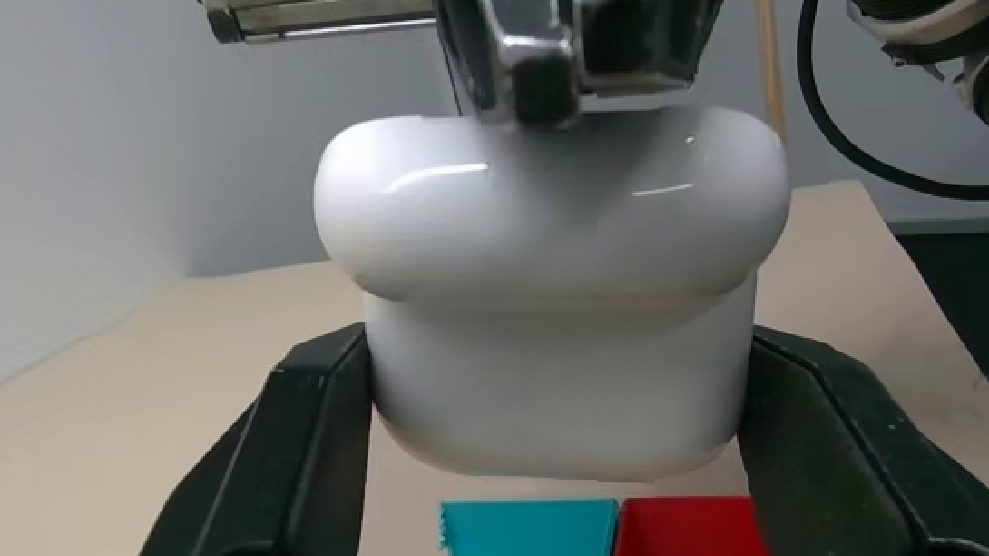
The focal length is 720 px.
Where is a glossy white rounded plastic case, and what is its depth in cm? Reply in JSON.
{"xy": [556, 280], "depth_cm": 7.4}
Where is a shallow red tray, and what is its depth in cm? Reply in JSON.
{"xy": [675, 544], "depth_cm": 26.2}
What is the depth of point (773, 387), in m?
0.08
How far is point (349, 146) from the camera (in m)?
0.08
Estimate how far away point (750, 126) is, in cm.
7.1
